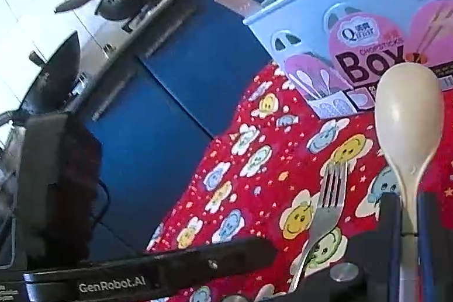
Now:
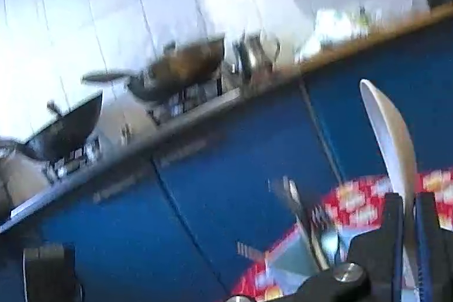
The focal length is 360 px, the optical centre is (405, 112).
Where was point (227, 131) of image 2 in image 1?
[200, 3]
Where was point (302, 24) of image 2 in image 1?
out of view
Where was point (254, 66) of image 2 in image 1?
out of view
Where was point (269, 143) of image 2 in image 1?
hidden
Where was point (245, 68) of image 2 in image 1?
out of view
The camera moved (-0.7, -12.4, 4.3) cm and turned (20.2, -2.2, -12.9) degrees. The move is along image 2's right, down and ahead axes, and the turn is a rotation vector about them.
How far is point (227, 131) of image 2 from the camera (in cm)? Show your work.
Match in image 1: (200, 3)
Lens distortion: too large to triangulate
Depth ~ 70.0 cm
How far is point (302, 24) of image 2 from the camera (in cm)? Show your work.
Match in image 1: out of view, so can't triangulate
Depth ~ 126.4 cm
